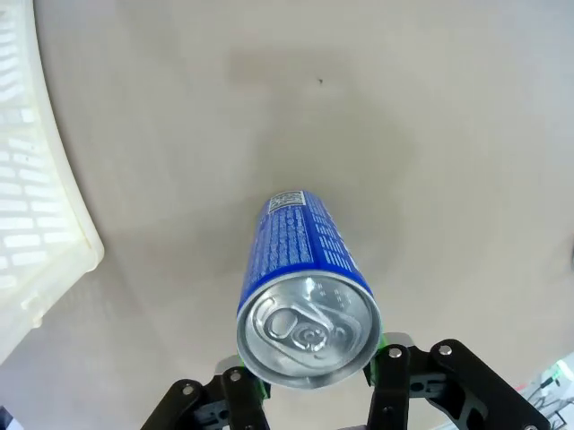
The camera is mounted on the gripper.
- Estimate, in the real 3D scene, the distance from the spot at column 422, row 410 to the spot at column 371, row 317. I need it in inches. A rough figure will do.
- 12 in
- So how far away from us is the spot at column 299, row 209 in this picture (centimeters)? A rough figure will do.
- 18 cm
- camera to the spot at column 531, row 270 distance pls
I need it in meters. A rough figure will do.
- 0.26 m
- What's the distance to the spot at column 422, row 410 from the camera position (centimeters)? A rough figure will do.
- 31 cm
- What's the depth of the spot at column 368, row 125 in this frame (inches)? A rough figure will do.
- 8 in
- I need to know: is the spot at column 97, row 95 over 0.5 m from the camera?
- no
